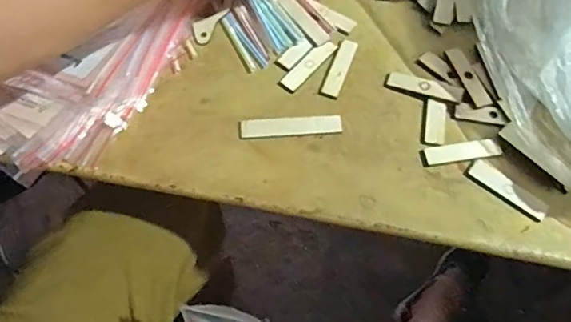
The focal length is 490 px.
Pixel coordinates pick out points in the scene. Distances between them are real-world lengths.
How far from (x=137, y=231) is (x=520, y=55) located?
0.343m

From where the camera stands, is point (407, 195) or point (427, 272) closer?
point (407, 195)

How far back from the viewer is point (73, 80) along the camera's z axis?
0.389 m

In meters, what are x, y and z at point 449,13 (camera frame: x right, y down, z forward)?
(0.143, -0.129, 0.432)

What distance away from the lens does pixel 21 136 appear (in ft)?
1.228

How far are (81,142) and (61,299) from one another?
13.2 cm

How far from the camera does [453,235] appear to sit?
0.358 metres

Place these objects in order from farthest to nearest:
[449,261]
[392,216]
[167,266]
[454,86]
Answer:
[449,261] > [167,266] > [454,86] > [392,216]

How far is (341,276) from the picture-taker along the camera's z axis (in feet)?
3.511

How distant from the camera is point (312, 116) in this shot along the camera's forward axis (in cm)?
39.6

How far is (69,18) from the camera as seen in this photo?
31.7cm

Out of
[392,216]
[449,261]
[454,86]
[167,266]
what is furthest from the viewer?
[449,261]

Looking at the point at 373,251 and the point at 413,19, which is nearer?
the point at 413,19

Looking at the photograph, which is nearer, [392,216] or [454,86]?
[392,216]

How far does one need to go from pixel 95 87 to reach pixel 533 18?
0.337 m

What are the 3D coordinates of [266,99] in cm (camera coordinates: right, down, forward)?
(-1.5, -5.0, 40.4)

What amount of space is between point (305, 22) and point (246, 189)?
0.163 meters

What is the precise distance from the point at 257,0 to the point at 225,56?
6.1 cm

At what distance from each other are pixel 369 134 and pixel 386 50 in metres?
0.086

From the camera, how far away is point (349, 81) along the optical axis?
0.412 m

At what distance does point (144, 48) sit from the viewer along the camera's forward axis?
39.2 cm

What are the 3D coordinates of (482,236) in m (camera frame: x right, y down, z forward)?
(0.143, 0.055, 0.356)

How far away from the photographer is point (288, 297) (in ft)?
3.513
